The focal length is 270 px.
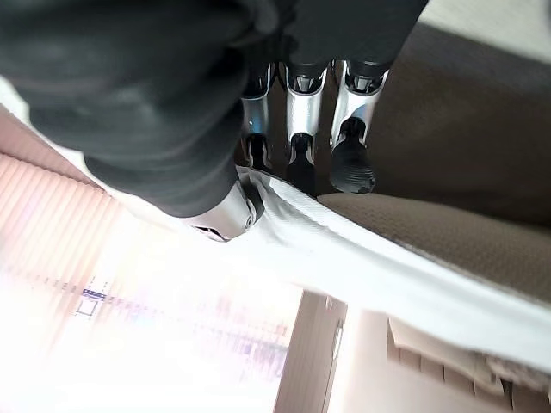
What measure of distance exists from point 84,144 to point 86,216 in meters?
1.75

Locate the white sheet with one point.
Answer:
(370,275)

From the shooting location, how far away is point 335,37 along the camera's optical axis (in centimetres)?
8.3

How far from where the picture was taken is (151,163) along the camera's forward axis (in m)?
0.07

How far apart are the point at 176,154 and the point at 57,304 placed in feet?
5.97

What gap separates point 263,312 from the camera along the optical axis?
6.112 ft

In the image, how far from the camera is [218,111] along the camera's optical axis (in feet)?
0.24

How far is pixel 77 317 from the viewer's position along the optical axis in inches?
58.73

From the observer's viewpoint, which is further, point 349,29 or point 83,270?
point 83,270

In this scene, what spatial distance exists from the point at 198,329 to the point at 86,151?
1.82 meters

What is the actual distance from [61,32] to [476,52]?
0.35 metres

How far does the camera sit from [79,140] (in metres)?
0.07

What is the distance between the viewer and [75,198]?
152.4 centimetres

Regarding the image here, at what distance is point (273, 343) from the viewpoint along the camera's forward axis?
1855mm

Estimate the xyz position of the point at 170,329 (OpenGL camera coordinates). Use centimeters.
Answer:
(-55.5, -67.0, -165.4)

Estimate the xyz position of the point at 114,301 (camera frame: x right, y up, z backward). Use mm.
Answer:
(-844, -474, -1562)

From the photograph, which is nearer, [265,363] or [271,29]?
[271,29]
